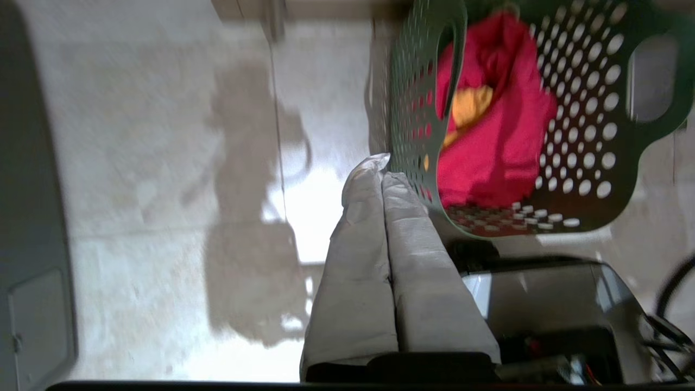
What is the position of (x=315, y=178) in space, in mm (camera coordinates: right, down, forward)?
(-62, -37, 741)

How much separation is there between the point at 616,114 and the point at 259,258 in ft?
2.175

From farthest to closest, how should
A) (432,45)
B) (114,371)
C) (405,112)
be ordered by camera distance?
(114,371) → (405,112) → (432,45)

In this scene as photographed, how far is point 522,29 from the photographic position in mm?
577

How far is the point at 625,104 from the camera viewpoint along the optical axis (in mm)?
476

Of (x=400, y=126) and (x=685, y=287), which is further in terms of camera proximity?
(x=685, y=287)

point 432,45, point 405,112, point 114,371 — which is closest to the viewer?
point 432,45

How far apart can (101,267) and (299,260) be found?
39.1 centimetres

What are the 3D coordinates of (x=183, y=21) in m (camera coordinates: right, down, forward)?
(-0.308, -0.333, 0.671)

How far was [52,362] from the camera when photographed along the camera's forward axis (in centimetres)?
62.0

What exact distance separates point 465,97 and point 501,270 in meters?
0.298

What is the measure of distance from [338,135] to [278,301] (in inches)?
14.76

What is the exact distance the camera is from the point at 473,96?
0.611 meters

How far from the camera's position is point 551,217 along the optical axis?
53.1 cm

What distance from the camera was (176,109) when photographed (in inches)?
27.07

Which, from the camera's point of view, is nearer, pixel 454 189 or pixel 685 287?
pixel 454 189

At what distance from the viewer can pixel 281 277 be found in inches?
29.55

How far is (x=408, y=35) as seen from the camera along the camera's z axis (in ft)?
1.873

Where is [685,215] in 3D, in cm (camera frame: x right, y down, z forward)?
(88.0, 5.3, 89.2)

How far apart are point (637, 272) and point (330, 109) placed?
2.891 ft

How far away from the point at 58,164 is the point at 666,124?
3.179ft

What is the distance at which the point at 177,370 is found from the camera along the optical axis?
741mm
